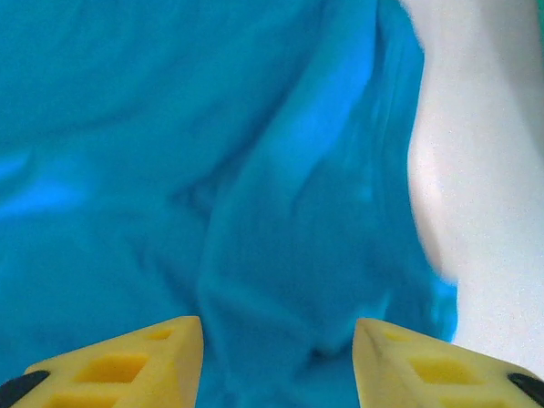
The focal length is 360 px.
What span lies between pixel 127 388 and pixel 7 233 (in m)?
0.261

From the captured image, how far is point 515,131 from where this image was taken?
0.716 feet

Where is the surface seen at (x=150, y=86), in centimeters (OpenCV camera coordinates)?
(-8.3, -8.0, 24.4)

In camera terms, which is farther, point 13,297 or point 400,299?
point 13,297

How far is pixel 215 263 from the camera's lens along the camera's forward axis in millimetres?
236

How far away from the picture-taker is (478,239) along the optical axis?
0.219m

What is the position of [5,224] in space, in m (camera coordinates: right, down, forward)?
(-0.195, 0.015, 0.261)

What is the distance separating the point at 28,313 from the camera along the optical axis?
255 millimetres

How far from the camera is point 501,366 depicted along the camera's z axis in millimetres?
67

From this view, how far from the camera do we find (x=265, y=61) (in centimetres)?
24.4

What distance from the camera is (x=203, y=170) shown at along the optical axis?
24.2cm

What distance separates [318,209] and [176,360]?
0.557 ft

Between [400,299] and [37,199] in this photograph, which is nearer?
[400,299]

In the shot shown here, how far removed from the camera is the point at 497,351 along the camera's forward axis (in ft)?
0.702

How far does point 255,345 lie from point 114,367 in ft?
0.560

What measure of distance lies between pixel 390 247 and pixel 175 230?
140 millimetres

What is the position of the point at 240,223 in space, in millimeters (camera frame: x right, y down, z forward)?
(-21, 13, 237)

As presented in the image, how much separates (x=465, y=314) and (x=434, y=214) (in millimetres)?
64

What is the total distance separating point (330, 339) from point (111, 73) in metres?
0.233

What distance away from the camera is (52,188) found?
0.255 metres
